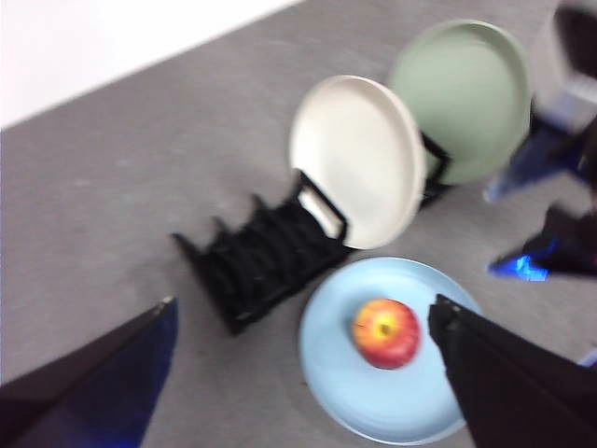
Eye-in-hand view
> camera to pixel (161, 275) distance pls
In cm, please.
55.1
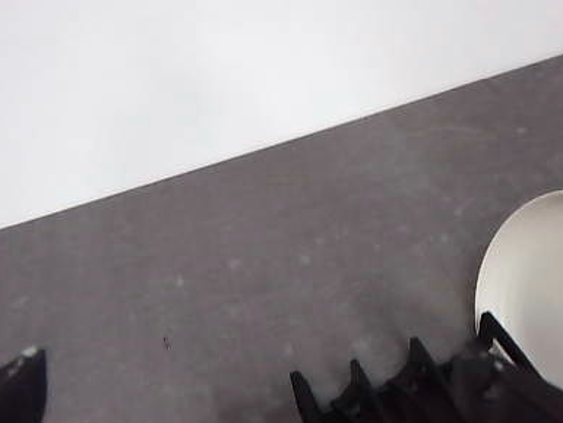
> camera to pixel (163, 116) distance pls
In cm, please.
84.5
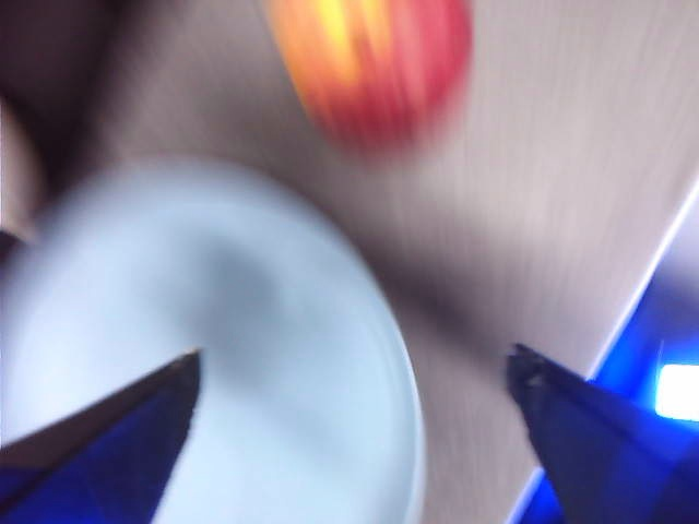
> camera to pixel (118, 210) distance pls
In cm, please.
26.0
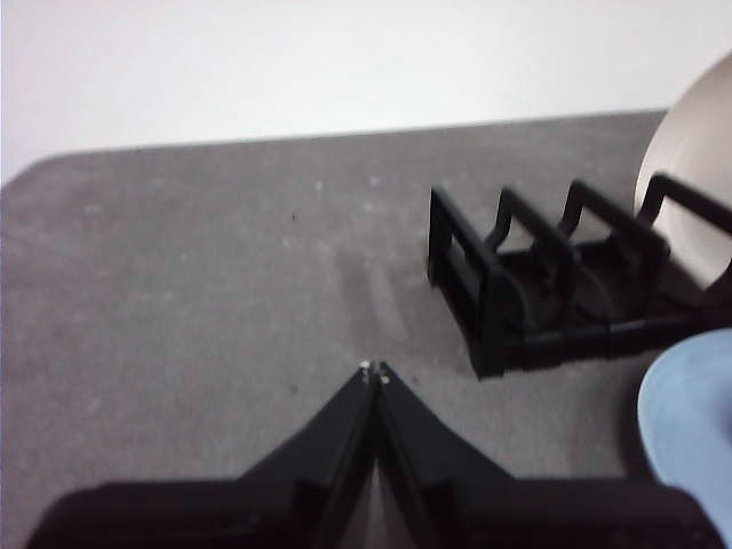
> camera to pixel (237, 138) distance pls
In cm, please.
74.7
